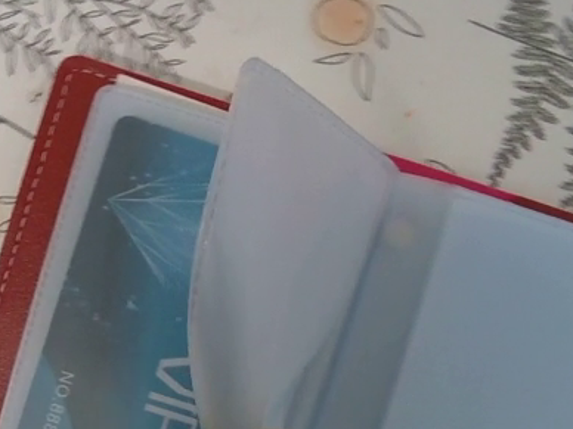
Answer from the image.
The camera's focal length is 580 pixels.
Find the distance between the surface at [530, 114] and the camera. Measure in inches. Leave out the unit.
5.3
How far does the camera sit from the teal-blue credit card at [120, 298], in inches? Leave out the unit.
4.8
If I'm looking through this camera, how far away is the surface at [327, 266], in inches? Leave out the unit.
4.8
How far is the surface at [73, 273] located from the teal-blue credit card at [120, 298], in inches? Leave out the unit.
0.5
